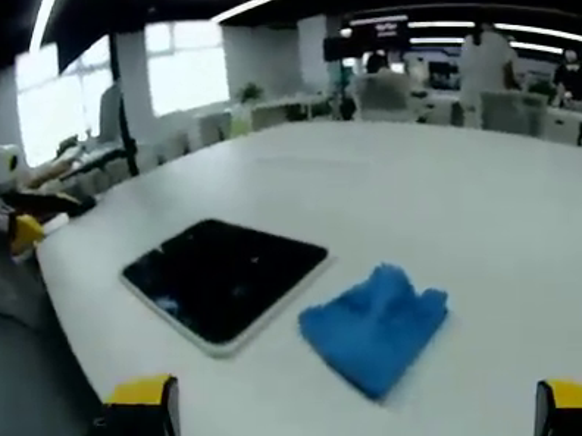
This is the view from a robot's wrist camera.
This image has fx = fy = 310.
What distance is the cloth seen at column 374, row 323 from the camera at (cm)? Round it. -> 20 cm.
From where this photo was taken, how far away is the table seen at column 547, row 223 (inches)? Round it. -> 12 in.
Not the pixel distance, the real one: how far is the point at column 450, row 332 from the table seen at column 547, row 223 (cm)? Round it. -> 26 cm.
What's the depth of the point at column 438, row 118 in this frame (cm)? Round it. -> 244 cm.
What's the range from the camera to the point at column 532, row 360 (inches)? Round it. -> 6 in.
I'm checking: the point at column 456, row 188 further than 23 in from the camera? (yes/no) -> No.
